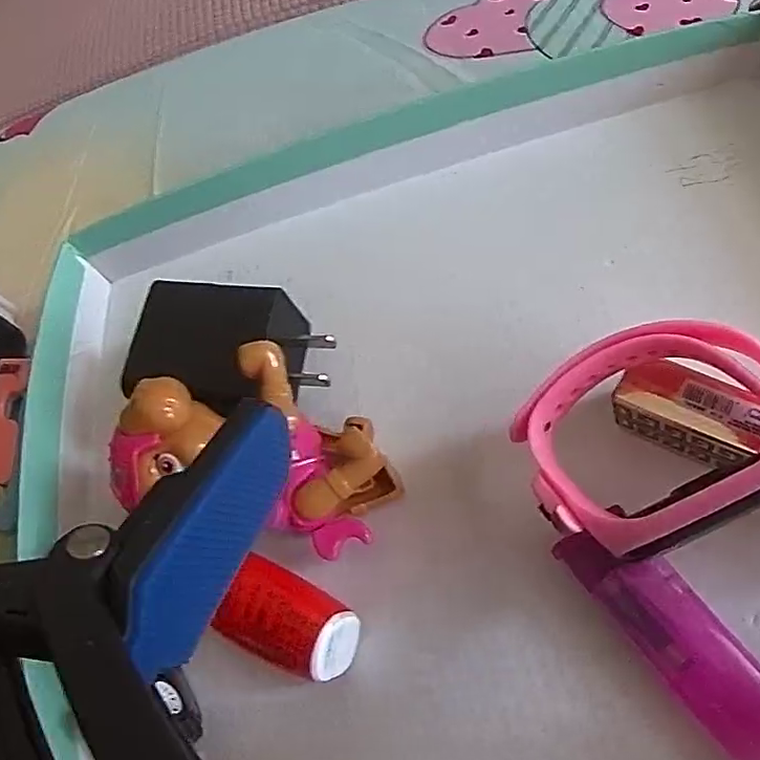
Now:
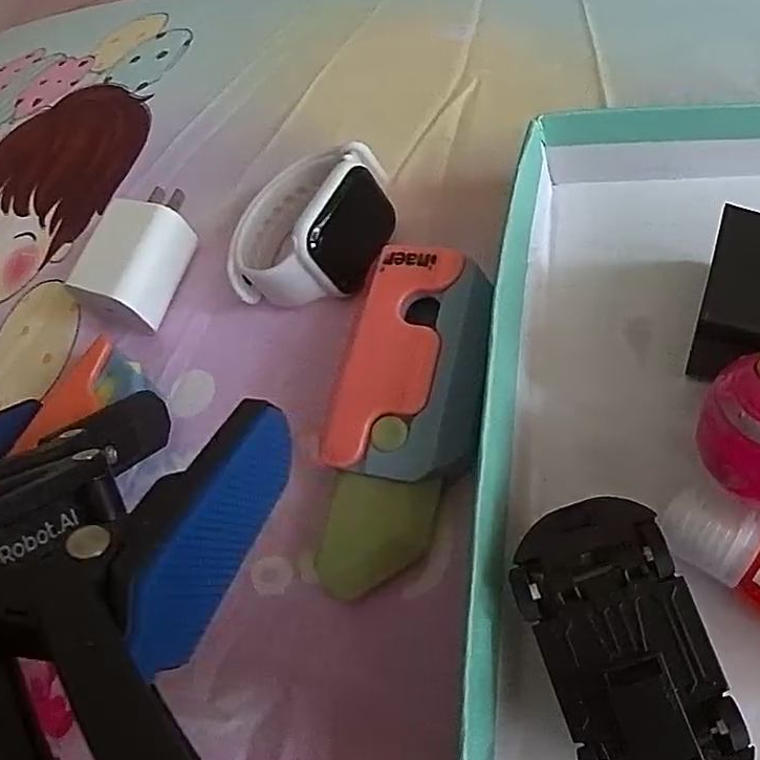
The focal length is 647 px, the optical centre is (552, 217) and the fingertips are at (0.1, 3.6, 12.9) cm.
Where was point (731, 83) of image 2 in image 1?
[246, 146]
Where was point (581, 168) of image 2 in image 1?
[120, 265]
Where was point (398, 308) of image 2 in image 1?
[3, 409]
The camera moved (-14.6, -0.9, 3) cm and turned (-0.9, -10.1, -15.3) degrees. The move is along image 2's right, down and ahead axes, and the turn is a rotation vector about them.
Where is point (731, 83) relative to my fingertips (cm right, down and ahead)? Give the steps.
Match in image 1: (246, 146)
Lens distortion: too large to triangulate
Estimated depth: about 25.0 cm
Right of the camera: about 7.2 cm
Down from the camera: about -5.4 cm
From the fingertips = (right, down, depth) - fingertips = (7.2, -5.4, 25.0) - (0.1, 3.6, 12.9) = (7.1, -9.0, 12.1) cm
Between the fingers? no
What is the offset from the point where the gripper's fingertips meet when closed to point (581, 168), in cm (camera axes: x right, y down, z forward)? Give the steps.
Match in image 1: (120, 265)
Lens distortion: too large to triangulate
Estimated depth: about 21.8 cm
Right of the camera = (x - centre x) * depth / focal length = (581 - 552) * 21.8 / 647 = 1.0 cm
Down from the camera = (y - centre y) * depth / focal length = (168 - 217) * 21.8 / 647 = -1.7 cm
From the fingertips = (right, down, depth) - fingertips = (1.0, -1.7, 21.8) - (0.1, 3.6, 12.9) = (0.9, -5.3, 8.9) cm
Between the fingers? no
